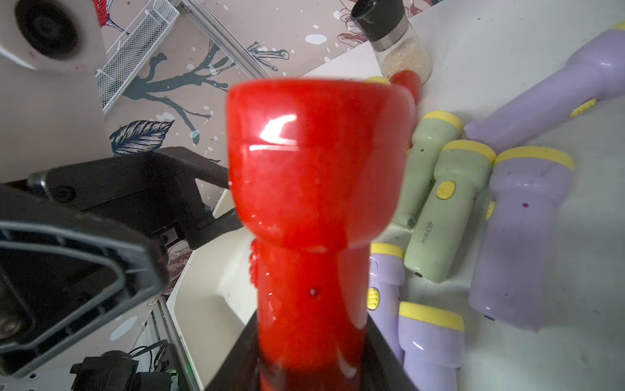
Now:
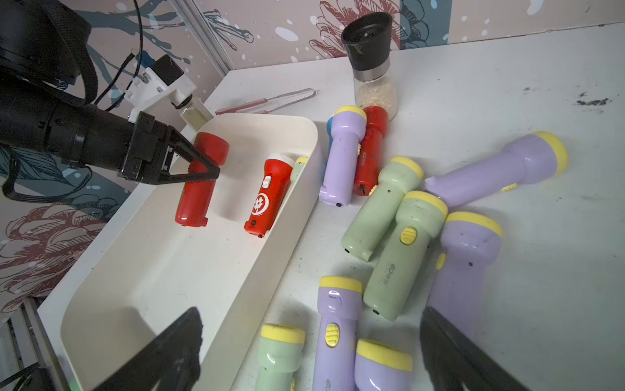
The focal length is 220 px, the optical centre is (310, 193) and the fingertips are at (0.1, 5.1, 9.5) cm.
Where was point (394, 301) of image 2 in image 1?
[436, 260]
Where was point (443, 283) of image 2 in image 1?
[492, 232]
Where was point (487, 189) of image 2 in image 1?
[548, 117]
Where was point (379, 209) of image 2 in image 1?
[414, 172]
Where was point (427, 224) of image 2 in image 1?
[470, 174]
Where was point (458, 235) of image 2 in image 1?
[505, 176]
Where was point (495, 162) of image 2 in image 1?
[556, 82]
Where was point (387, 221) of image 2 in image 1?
[425, 181]
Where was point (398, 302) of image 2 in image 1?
[442, 261]
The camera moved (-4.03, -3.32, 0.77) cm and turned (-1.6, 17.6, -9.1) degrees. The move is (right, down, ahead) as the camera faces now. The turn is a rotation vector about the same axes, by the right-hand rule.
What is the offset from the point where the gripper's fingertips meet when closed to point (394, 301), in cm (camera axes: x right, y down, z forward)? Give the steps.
Match in image 1: (436, 260)
Lens distortion: small
With the camera's turn undone = (436, 260) rotated by (1.6, -17.6, 9.1) degrees = (347, 259)
Shift in x = 347 − 394 = -47 px
Pixels from centre = 347 − 310 = 37 px
Depth = (focal length × move right − pixels from centre × move ahead) ÷ shift = (220 × (-4.03) − 37 × 0.77) ÷ (-47) = (-886.6 − 28.49) ÷ (-47) = -915.09 ÷ (-47) = 19.5 cm
Right of the camera ≈ 7.4 cm
Down from the camera ≈ 9.0 cm
Offset = (right, down, depth) − fingertips = (7.4, 9.0, 19.5) − (0.1, 5.1, 9.5) = (7.3, 3.9, 10.0) cm
Would closing now pinch that exact spot? no
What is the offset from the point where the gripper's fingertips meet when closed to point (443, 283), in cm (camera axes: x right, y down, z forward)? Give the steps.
Match in image 1: (492, 232)
Lens distortion: small
With the camera's turn undone = (492, 232) rotated by (1.6, -17.6, 9.1) degrees = (392, 238)
Shift in x = 392 − 443 = -51 px
Pixels from centre = 392 − 310 = 82 px
Depth = (focal length × move right − pixels from centre × move ahead) ÷ shift = (220 × (-4.03) − 82 × 0.77) ÷ (-51) = (-886.6 − 63.14) ÷ (-51) = -949.74 ÷ (-51) = 18.6 cm
Right of the camera ≈ 11.3 cm
Down from the camera ≈ 7.1 cm
Offset = (right, down, depth) − fingertips = (11.3, 7.1, 18.6) − (0.1, 5.1, 9.5) = (11.2, 2.0, 9.1) cm
Would closing now pinch that exact spot? no
